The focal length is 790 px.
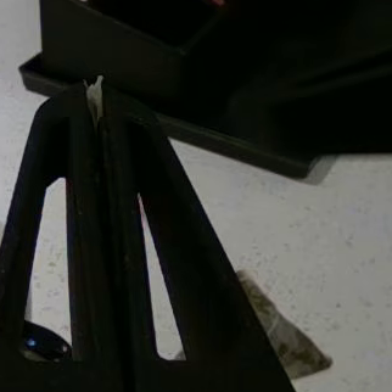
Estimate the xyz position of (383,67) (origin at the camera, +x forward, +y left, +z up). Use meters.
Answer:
(0.154, -0.033, 0.024)

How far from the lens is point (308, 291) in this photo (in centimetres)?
48.3

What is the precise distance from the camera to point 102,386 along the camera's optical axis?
0.283 ft

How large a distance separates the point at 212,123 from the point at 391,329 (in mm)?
204

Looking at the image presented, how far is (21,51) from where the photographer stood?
2.254 ft

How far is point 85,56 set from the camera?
1.951 feet

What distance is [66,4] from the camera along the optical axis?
0.572 metres

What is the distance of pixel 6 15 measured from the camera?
74.3 cm

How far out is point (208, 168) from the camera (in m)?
0.569

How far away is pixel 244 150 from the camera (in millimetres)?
569

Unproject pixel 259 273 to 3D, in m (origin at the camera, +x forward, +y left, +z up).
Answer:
(0.491, -0.035, -0.044)

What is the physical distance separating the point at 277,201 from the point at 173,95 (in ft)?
0.353

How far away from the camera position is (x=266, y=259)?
500 mm

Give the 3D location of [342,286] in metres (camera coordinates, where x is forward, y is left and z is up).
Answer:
(0.487, -0.081, -0.050)
